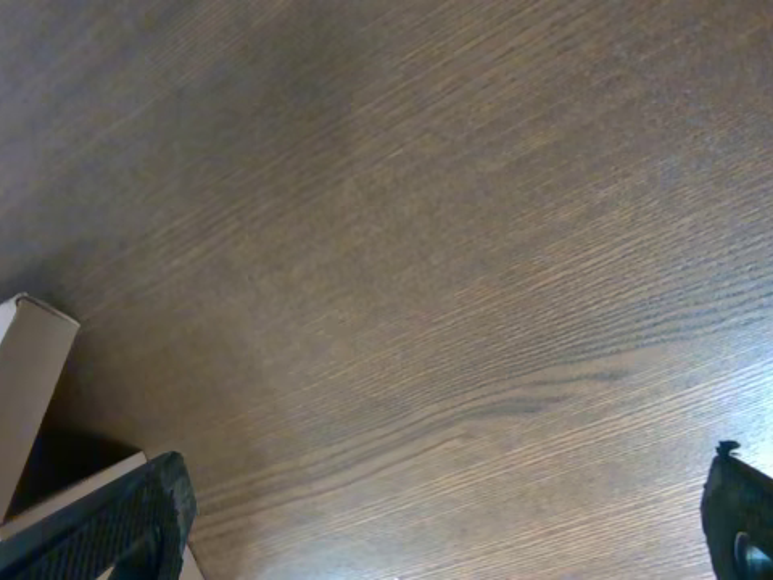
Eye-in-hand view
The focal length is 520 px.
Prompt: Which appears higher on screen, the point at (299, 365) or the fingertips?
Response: the point at (299, 365)

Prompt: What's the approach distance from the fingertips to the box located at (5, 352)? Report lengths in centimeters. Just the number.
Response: 19.2

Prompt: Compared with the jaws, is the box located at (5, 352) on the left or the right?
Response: left

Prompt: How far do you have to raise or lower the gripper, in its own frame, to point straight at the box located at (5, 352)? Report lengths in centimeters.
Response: 9.2 down

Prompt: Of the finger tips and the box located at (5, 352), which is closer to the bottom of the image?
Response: the finger tips

